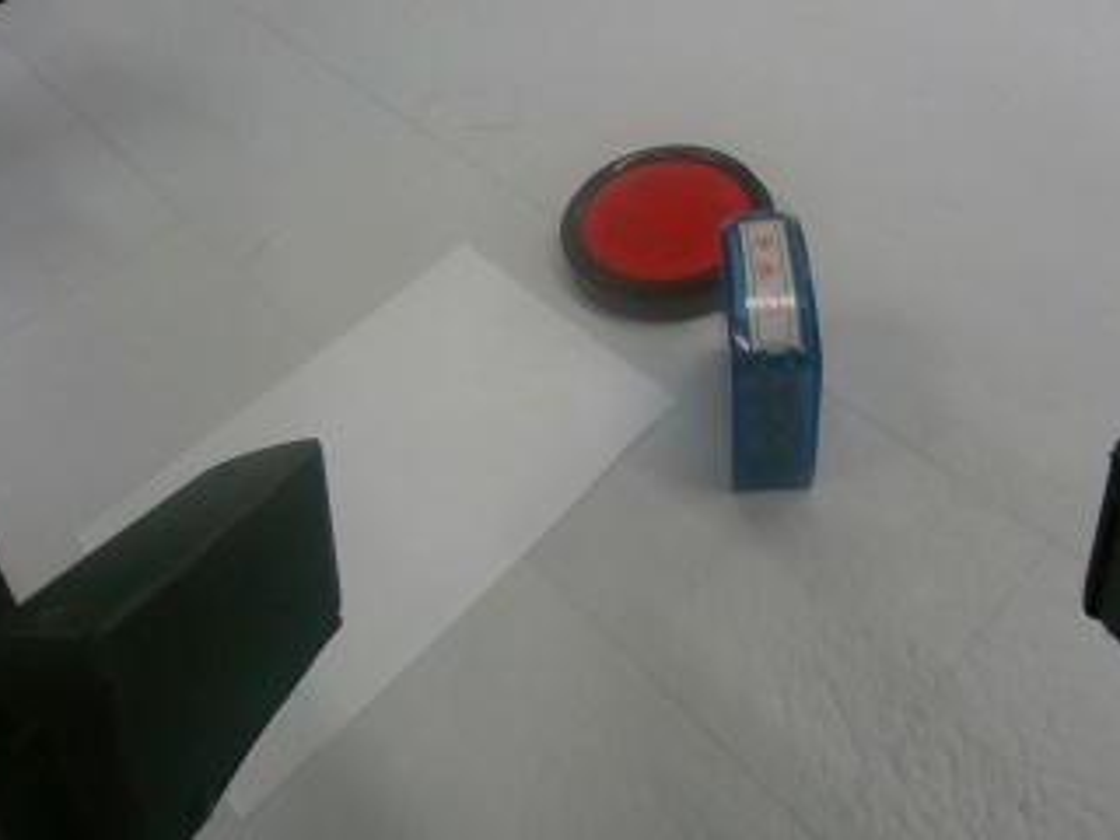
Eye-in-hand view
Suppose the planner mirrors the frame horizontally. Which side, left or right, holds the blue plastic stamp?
left
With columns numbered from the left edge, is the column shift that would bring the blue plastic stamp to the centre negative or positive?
negative
